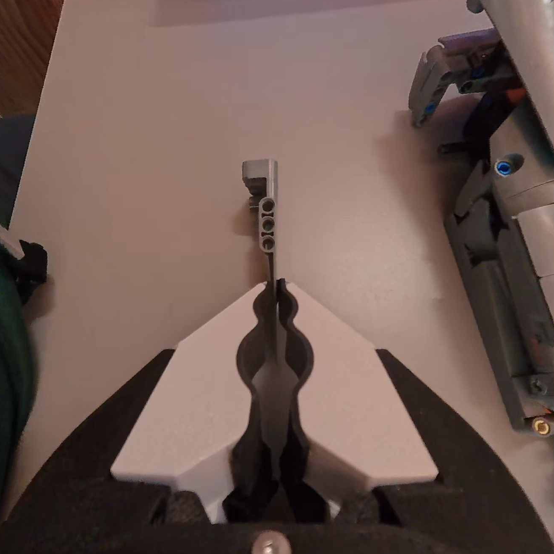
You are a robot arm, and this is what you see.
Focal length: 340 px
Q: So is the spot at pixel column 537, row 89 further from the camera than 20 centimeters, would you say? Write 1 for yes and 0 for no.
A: 0
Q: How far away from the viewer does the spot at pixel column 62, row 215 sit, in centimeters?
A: ~17.7 centimeters
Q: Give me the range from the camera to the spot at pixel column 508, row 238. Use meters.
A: ~0.130 meters
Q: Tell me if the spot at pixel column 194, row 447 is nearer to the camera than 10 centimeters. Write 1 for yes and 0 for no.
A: 1
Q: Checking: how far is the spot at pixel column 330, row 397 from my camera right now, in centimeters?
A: ~7.7 centimeters
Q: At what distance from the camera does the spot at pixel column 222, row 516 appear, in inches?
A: ~4.8 inches
